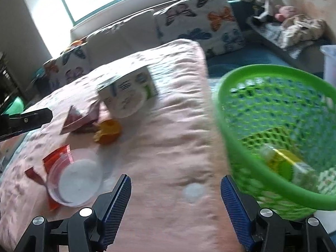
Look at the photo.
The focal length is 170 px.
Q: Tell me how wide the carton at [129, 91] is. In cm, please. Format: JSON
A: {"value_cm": 10.2}
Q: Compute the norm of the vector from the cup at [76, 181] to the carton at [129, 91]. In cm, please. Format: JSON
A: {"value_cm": 17.9}
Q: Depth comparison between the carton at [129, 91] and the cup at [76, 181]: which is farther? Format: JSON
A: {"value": "carton"}
